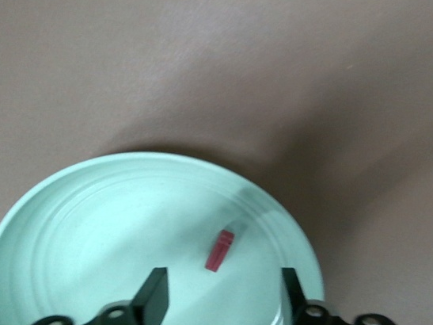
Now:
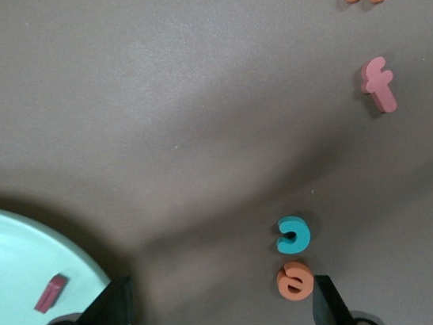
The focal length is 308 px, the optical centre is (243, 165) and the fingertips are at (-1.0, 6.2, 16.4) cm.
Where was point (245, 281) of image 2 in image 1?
[419, 213]
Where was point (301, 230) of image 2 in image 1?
out of view
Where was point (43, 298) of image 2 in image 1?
[214, 256]
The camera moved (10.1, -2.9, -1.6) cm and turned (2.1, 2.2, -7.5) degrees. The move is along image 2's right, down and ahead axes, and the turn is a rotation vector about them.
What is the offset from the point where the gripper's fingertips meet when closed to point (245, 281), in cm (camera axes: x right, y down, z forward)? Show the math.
Same point in image 1: (419, 213)
Lens distortion: small
With the camera's turn undone = (419, 213) rotated by (-2.1, -2.2, 7.5) degrees = (397, 245)
Shift in x = 397 - 245 = 152 px
Pixels from centre = 397 - 243 = 154 px
Depth = (focal length * move right - pixels from centre * move ahead) / shift = (308 * 10.1 - 154 * (-1.6)) / 152 = (3110.8 - (-246.4)) / 152 = 3357.2 / 152 = 22.1 cm
Right of the camera = (x - centre x) * depth / focal length = (245 - 243) * 22.1 / 308 = 0.1 cm
Down from the camera = (y - centre y) * depth / focal length = (281 - 165) * 22.1 / 308 = 8.3 cm
Offset = (right, down, depth) - fingertips = (0.1, 8.3, 22.1) - (-1.0, 6.2, 16.4) = (1.1, 2.1, 5.7) cm
Between the fingers? no
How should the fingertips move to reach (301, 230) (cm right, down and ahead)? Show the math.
Same point in image 1: out of view, so can't triangulate
Depth ~ 20.1 cm
Right of the camera = (x - centre x) * depth / focal length = (301 - 243) * 20.1 / 308 = 3.8 cm
Down from the camera = (y - centre y) * depth / focal length = (230 - 165) * 20.1 / 308 = 4.2 cm
Offset = (right, down, depth) - fingertips = (3.8, 4.2, 20.1) - (-1.0, 6.2, 16.4) = (4.8, -2.0, 3.7) cm
Between the fingers? no
